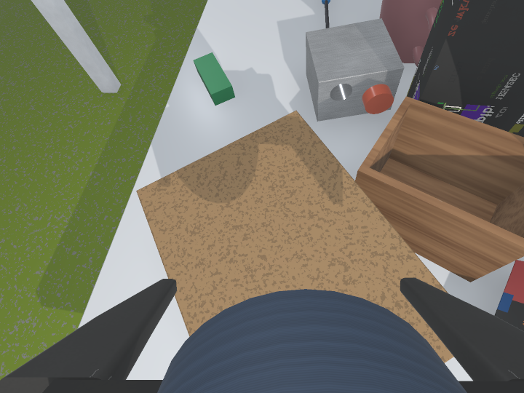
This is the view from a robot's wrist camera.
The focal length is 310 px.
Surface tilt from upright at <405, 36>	3 deg
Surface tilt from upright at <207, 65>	90 deg
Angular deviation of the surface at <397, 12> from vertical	1 deg
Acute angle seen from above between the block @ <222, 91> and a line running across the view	66 deg
